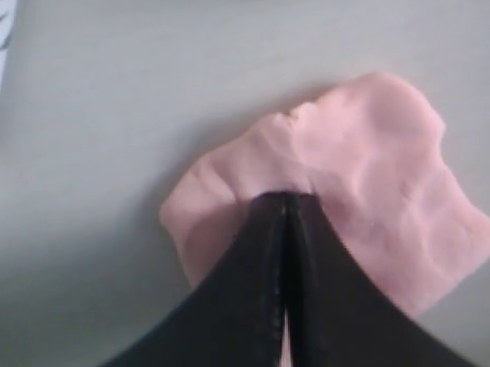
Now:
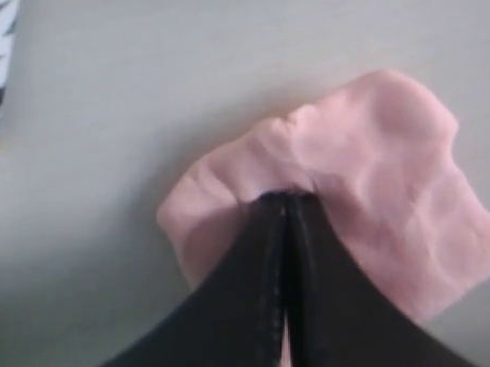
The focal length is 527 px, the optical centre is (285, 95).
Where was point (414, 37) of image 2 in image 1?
[407, 55]
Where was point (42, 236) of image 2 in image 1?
[31, 254]
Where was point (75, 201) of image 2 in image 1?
[66, 217]
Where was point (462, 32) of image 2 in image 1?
[454, 51]
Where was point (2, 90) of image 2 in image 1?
out of view
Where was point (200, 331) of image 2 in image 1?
on the gripper
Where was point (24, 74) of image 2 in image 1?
[16, 89]
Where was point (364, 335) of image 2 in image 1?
on the gripper
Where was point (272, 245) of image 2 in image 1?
on the gripper
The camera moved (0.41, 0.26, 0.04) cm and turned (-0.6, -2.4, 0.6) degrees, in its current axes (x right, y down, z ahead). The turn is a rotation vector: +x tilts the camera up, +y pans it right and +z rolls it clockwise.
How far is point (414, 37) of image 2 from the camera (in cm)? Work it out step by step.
In image 1: (407, 55)
Lens distortion: small
With the camera's turn undone = (407, 55) rotated by (0.6, 2.4, -0.6) degrees = (430, 48)
Parallax in x = 430 - 414 = 16 px
Pixels from centre = 430 - 285 = 145 px
Depth = (focal length · move right - pixels from centre · move ahead) / parallax = (527 · 0.41 - 145 · 0.04) / 16 = (216.07 - 5.8) / 16 = 210.27 / 16 = 13.1 cm
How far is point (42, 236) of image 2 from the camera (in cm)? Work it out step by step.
In image 1: (31, 254)
Lens distortion: small
With the camera's turn undone = (31, 254) rotated by (0.6, 2.4, -0.6) degrees = (60, 248)
Parallax in x = 60 - 42 = 18 px
Pixels from centre = 60 - 285 = -225 px
Depth = (focal length · move right - pixels from centre · move ahead) / parallax = (527 · 0.41 - (-225) · 0.04) / 18 = (216.07 - (-9)) / 18 = 225.07 / 18 = 12.5 cm
